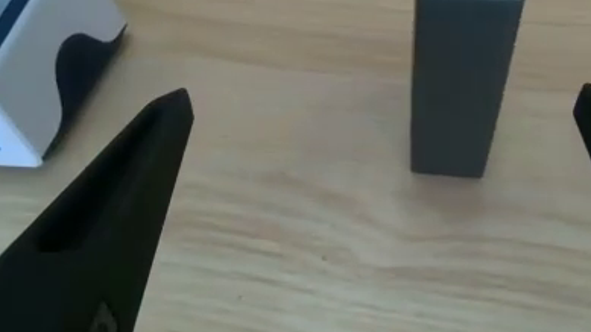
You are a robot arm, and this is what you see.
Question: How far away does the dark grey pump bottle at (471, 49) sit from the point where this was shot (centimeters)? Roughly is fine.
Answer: 16 cm

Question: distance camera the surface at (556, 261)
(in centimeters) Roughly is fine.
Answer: 20 cm

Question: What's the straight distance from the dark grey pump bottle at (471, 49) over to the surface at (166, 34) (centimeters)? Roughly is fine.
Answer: 21 cm

